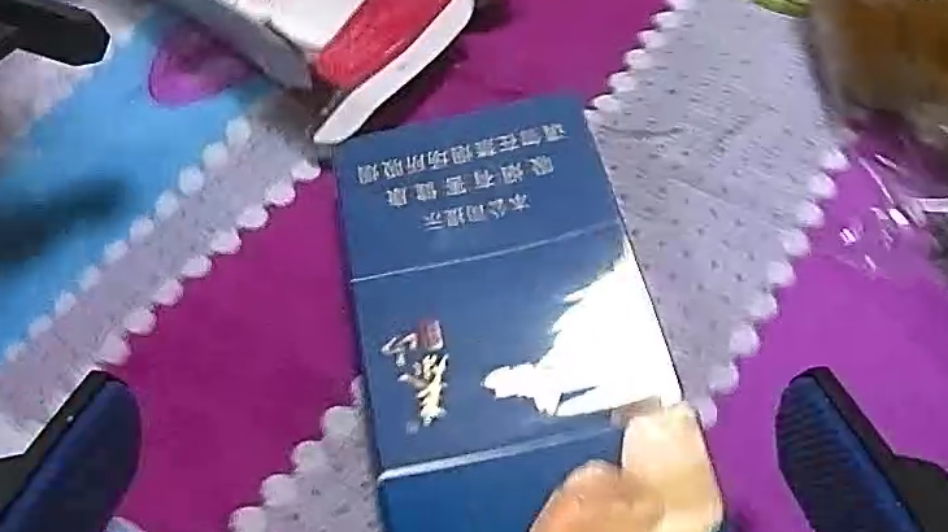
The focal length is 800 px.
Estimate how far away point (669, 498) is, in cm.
12.9
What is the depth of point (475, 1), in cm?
23.1
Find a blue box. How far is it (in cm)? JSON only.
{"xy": [542, 462], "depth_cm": 13.6}
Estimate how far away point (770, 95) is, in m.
0.205
